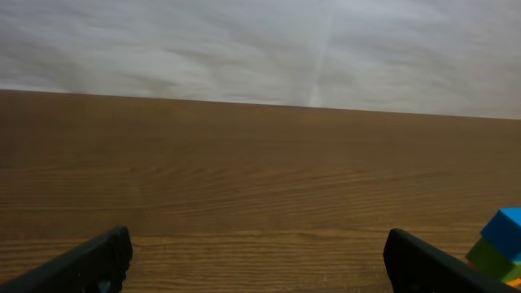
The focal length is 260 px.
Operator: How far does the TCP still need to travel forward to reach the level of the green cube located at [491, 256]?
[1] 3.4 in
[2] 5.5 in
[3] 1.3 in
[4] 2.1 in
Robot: 1
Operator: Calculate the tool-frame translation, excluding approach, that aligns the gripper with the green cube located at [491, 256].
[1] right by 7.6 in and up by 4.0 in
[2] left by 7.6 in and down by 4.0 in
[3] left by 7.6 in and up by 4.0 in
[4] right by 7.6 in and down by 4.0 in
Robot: 4
